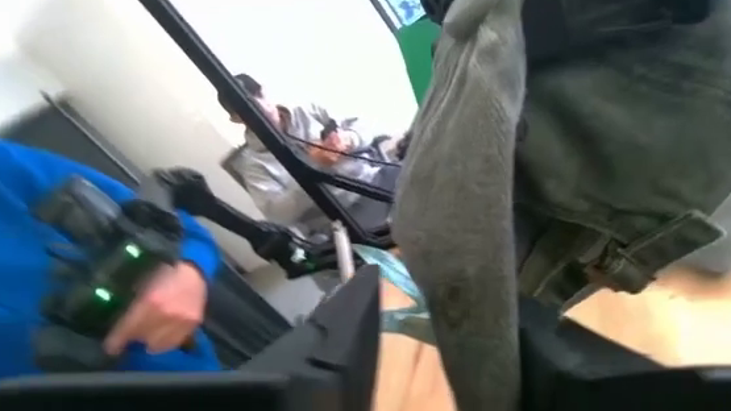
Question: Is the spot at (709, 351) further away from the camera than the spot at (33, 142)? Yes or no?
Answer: no

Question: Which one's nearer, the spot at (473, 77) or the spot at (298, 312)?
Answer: the spot at (473, 77)

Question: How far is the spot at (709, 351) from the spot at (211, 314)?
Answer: ~2.62 m

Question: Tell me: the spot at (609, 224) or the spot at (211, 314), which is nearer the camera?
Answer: the spot at (609, 224)

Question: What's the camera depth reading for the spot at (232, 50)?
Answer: ~3.18 m

